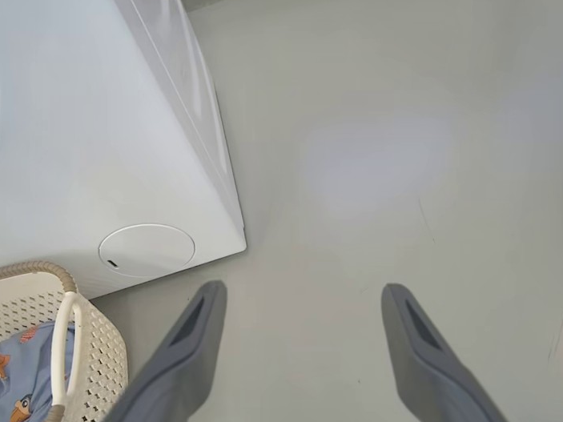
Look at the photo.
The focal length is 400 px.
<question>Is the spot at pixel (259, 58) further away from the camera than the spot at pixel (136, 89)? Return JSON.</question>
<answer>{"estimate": true}</answer>
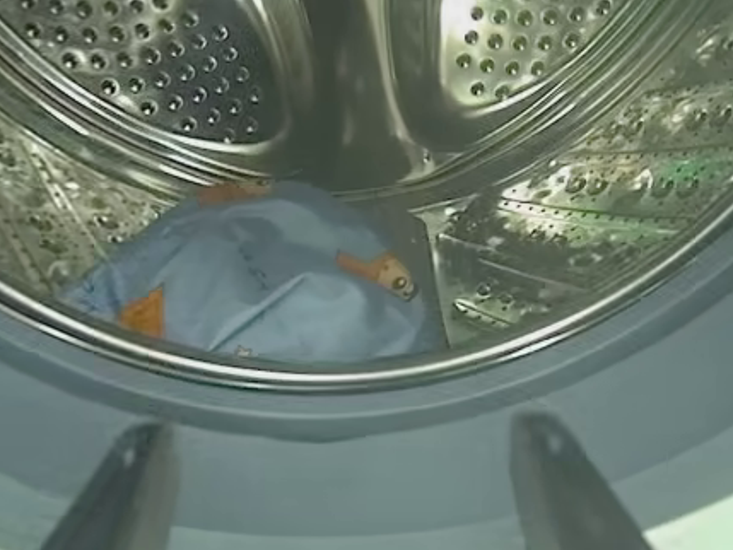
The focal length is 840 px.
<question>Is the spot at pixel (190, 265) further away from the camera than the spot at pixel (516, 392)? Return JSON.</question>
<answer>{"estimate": true}</answer>
